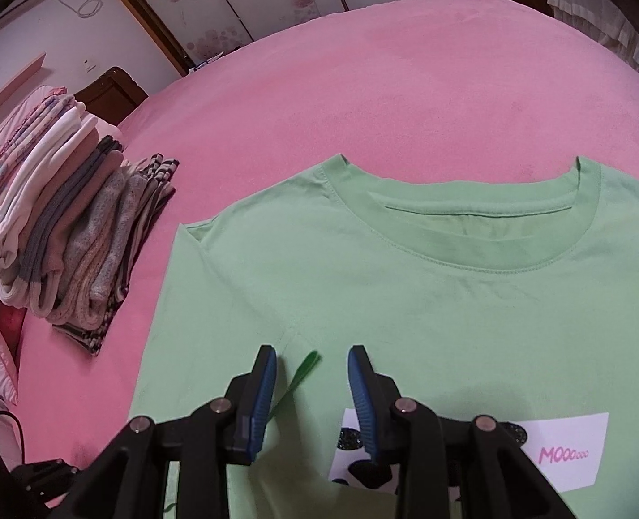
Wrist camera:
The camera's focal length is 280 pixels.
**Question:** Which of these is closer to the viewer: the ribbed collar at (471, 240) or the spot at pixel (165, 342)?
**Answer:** the ribbed collar at (471, 240)

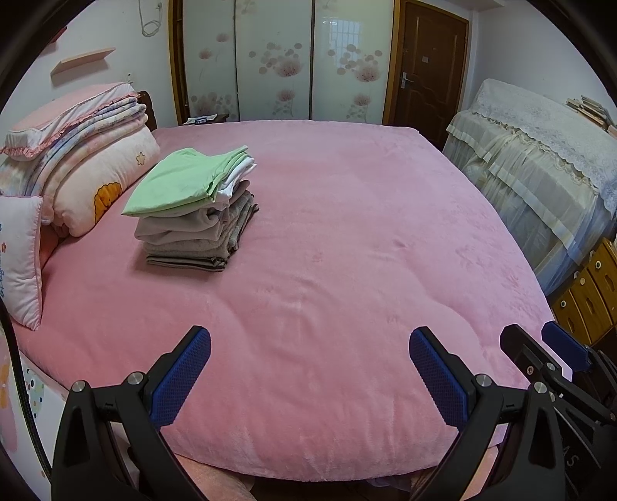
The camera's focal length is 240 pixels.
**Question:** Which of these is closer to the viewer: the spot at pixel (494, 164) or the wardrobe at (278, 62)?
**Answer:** the spot at pixel (494, 164)

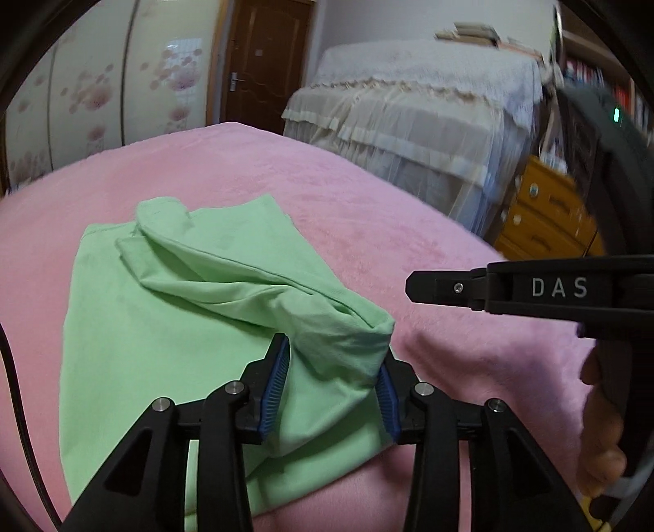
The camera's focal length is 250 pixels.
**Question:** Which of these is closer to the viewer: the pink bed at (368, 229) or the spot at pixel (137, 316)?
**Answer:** the spot at pixel (137, 316)

